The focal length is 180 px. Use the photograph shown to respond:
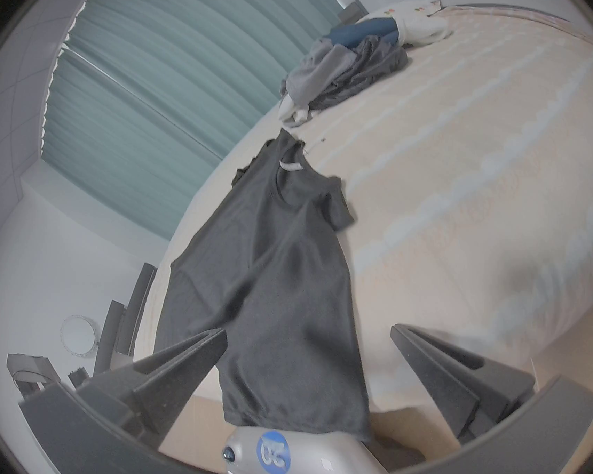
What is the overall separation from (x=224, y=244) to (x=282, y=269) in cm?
20.4

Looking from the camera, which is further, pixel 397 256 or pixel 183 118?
pixel 183 118

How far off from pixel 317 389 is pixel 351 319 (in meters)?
0.050

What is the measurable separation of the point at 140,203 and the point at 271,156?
2.490 metres

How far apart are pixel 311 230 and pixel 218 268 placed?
218mm

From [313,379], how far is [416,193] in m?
0.144

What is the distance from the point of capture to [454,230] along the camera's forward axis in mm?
83

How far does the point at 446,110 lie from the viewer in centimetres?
12.2

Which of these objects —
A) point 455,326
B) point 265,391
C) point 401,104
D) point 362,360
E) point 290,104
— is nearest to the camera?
point 455,326

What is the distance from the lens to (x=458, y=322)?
0.063 meters

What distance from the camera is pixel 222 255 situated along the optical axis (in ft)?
1.019

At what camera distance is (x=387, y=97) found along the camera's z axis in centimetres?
20.2

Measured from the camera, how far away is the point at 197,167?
166.6 cm

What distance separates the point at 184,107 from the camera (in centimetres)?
123.2

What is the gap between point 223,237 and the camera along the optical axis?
347 mm

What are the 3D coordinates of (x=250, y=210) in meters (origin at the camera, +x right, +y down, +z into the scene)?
(-0.082, -0.046, 0.312)

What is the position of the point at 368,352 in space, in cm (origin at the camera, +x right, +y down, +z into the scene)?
(4.0, 6.5, 8.6)

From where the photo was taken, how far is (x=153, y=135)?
1338mm

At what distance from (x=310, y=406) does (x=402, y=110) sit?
29.6cm

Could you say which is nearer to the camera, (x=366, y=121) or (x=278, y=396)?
(x=278, y=396)

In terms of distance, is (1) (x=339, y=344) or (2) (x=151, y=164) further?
(2) (x=151, y=164)

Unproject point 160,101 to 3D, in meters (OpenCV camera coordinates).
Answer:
(-1.217, -1.203, 1.137)

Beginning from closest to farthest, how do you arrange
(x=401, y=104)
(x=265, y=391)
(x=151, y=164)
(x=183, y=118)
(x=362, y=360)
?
(x=362, y=360) < (x=265, y=391) < (x=401, y=104) < (x=183, y=118) < (x=151, y=164)
